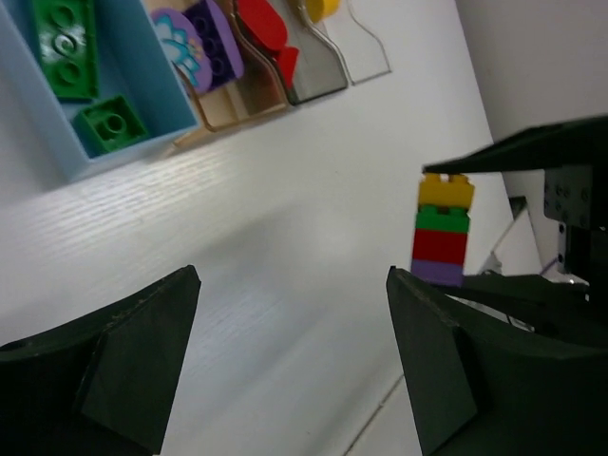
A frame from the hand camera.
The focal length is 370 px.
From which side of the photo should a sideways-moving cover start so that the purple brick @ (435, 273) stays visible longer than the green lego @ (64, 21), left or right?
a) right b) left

b

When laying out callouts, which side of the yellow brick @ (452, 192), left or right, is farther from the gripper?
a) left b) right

b

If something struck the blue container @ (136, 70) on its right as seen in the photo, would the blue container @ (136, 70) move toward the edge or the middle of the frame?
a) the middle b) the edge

b

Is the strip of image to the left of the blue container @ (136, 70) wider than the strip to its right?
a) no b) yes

a

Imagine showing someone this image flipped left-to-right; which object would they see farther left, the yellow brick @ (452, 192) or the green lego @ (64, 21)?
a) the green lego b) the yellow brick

b

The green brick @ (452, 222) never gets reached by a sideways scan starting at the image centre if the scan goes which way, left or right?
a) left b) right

a

